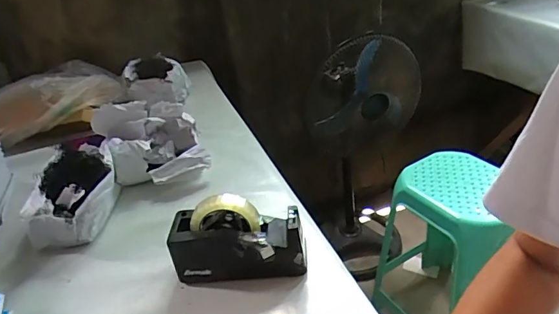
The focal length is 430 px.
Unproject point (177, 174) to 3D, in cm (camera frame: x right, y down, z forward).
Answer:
(-21.4, 3.7, 90.4)

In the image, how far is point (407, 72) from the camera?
1.504 metres

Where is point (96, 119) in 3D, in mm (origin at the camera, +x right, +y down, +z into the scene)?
(-399, -82, 945)

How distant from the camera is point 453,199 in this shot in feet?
3.819

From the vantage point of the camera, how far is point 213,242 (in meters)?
0.646

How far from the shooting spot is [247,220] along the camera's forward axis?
0.653 m

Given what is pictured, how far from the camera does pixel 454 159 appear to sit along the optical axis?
4.318 ft

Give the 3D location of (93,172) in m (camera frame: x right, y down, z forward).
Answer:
(-0.359, 0.029, 0.836)

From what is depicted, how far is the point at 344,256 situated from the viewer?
6.027ft

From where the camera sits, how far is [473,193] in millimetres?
1182

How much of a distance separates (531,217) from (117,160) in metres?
0.773

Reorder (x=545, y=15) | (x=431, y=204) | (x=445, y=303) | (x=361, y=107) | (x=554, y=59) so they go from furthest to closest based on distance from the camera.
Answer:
(x=554, y=59), (x=545, y=15), (x=445, y=303), (x=361, y=107), (x=431, y=204)

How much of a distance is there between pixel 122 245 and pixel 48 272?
0.124m

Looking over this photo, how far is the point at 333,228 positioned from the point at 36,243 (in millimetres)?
1294

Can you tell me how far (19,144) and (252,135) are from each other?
61.3cm

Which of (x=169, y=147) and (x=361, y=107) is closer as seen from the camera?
(x=169, y=147)

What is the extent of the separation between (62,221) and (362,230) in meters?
1.373

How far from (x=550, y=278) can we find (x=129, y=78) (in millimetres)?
1137

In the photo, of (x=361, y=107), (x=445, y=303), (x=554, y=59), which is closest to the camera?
(x=361, y=107)

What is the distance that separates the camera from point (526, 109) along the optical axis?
2.232 metres

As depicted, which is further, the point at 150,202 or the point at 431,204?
the point at 431,204

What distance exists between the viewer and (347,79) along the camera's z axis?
4.909 ft

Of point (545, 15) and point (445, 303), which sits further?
point (545, 15)
